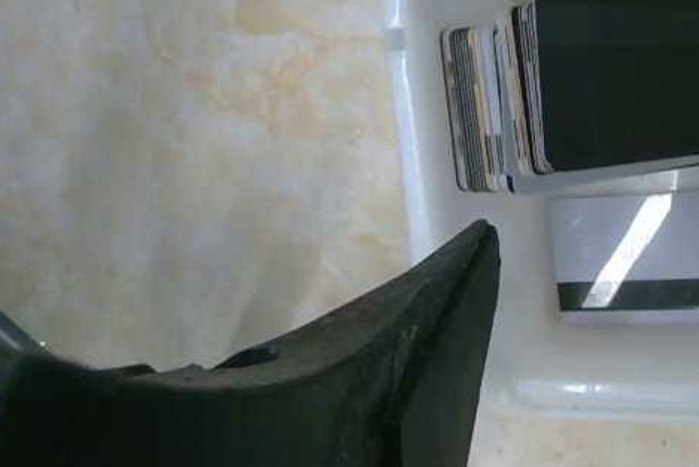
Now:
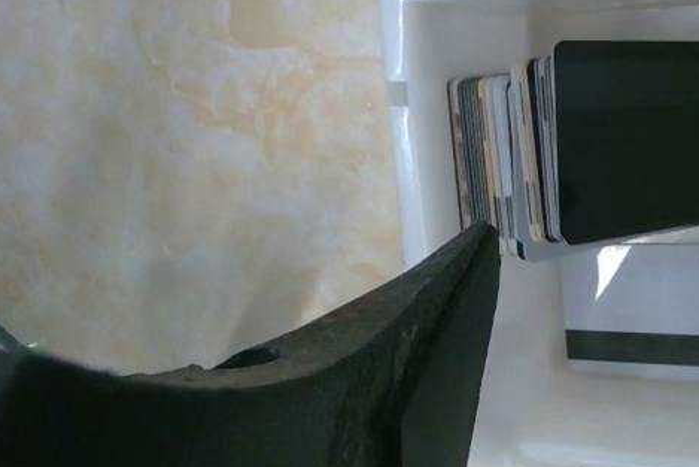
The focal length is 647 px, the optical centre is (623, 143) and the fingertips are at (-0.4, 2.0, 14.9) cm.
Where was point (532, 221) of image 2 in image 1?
[520, 156]
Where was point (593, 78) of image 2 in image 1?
[572, 19]
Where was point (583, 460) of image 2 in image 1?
[577, 399]
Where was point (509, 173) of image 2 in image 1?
[498, 113]
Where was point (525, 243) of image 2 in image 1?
[514, 177]
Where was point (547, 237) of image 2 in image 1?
[535, 171]
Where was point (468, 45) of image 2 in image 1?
[458, 2]
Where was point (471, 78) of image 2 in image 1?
[461, 28]
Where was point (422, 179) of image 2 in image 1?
[418, 125]
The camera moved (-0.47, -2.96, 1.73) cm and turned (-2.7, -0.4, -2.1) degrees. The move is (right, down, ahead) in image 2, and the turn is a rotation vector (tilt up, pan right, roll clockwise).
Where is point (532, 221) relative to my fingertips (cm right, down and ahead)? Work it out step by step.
Same point in image 1: (520, 156)
Lens distortion: small
Without the rotation = (520, 156) rotated by (2.7, 0.4, 2.1) degrees = (525, 122)
Shift in y = 122 − 221 = -99 px
Pixels from centre = 122 − 143 = -21 px
Depth = (focal length × move down − pixels from centre × move ahead) / shift = (647 × (-2.96) − (-21) × 1.73) / (-99) = (-1915.12 − (-36.33)) / (-99) = -1878.79 / (-99) = 19.0 cm
Right of the camera = (x − centre x) × depth / focal length = (532 − 623) × 19.0 / 647 = -2.7 cm
Down from the camera = (y − centre y) × depth / focal length = (221 − 143) × 19.0 / 647 = 2.3 cm
From the fingertips = (right, down, depth) − fingertips = (-2.7, 2.3, 19.0) − (-0.4, 2.0, 14.9) = (-2.3, 0.3, 4.1) cm
Would closing now pinch that exact spot? no
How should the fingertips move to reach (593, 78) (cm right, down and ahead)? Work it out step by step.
Same point in image 1: (572, 19)
Lens distortion: small
Without the rotation = (572, 19) rotated by (2.7, 0.4, 2.1) degrees = (581, -15)
Shift in y = -15 − 78 = -93 px
Pixels from centre = -15 − 143 = -158 px
Depth = (focal length × move down − pixels from centre × move ahead) / shift = (647 × (-2.96) − (-158) × 1.73) / (-93) = (-1915.12 − (-273.34)) / (-93) = -1641.78 / (-93) = 17.7 cm
Right of the camera = (x − centre x) × depth / focal length = (593 − 623) × 17.7 / 647 = -0.8 cm
Down from the camera = (y − centre y) × depth / focal length = (78 − 143) × 17.7 / 647 = -1.8 cm
From the fingertips = (right, down, depth) − fingertips = (-0.8, -1.8, 17.7) − (-0.4, 2.0, 14.9) = (-0.4, -3.8, 2.8) cm
Would closing now pinch that exact spot? no
